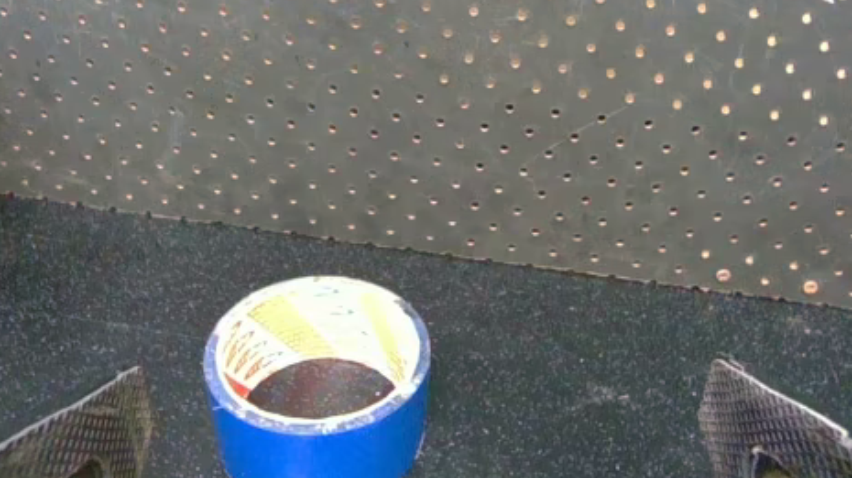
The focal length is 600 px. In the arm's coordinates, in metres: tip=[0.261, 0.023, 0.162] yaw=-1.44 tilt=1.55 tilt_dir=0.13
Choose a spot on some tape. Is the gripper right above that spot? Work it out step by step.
Tape: at (321, 389)
Going straight down, the gripper lands: below the image
Offset right in the image ≈ -0.042 m
Offset up in the image ≈ 0.125 m
Image right, in the arm's axes = (cos(yaw), sin(yaw)) = (cos(-1.44), sin(-1.44)) = (0.130, -0.991)
Image up, in the arm's axes = (-sin(yaw), cos(yaw)) = (0.991, 0.130)
Move = offset right × image right + offset up × image up = -0.042 × (0.130, -0.991) + 0.125 × (0.991, 0.130) = (0.118, 0.058) m
Target = tip + move = (0.261, 0.023) + (0.118, 0.058) = (0.379, 0.081) m
Length of the move = √(0.118² + 0.058²) = 0.131 m
Lined up (within 0.02 m)? 0.131 ≥ 0.02, so no
